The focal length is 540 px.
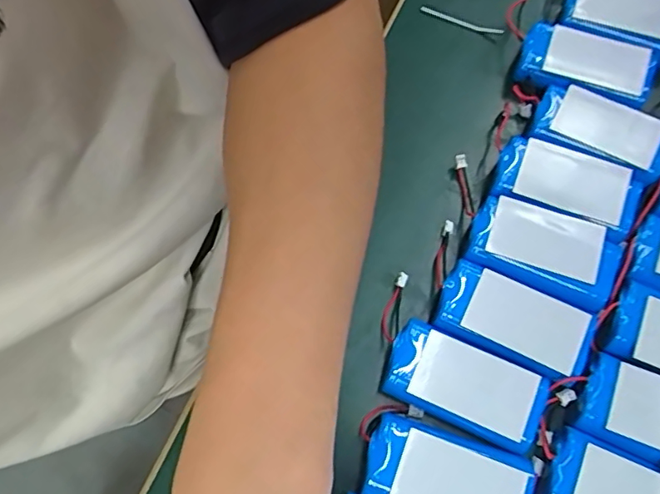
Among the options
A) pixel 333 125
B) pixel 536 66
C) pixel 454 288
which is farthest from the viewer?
pixel 536 66

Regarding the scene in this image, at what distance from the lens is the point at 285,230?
0.20m

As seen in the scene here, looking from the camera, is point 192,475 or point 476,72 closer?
point 192,475

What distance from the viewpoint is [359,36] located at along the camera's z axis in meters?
0.25

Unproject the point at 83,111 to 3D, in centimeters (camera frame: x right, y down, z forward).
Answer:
(-12.4, -6.8, 27.0)

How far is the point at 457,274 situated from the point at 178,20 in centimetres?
17.6

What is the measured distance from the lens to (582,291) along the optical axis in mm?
255

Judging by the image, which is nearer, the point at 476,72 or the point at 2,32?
the point at 2,32

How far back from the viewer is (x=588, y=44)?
0.31 meters

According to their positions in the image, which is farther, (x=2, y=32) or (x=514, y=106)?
(x=514, y=106)

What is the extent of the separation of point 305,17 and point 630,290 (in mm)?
192

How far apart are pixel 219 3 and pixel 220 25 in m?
0.01

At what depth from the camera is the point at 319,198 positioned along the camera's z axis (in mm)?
214

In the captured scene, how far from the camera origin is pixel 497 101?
31.0 centimetres

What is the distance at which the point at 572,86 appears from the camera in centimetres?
28.7

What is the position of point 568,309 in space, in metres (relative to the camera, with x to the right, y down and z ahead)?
(0.107, 0.028, 0.249)

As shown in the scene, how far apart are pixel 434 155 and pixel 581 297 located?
0.11m

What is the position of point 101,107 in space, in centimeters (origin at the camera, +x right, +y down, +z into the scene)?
(-12.2, -7.4, 28.5)

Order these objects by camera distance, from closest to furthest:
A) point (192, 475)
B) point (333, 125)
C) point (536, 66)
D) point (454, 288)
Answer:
point (192, 475)
point (333, 125)
point (454, 288)
point (536, 66)

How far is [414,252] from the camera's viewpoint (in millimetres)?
281

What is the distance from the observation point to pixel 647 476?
8.82 inches

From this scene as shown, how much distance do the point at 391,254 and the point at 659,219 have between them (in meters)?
0.13

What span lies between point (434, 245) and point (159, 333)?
19.9 centimetres
